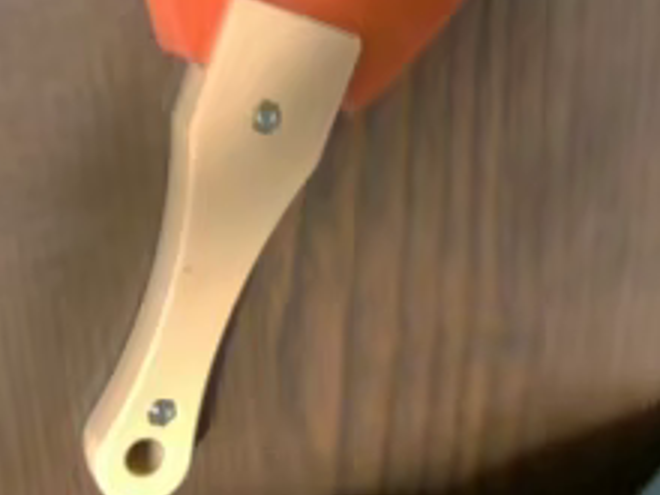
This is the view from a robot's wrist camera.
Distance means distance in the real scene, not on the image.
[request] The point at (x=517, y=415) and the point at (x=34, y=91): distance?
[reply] ~17.6 cm.
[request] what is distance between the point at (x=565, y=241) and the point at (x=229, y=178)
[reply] ~11.4 cm.
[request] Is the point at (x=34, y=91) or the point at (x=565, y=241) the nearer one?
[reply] The point at (x=34, y=91).
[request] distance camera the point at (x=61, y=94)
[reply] ~21.8 cm.
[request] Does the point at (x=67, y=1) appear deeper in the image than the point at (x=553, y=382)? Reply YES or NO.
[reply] NO.
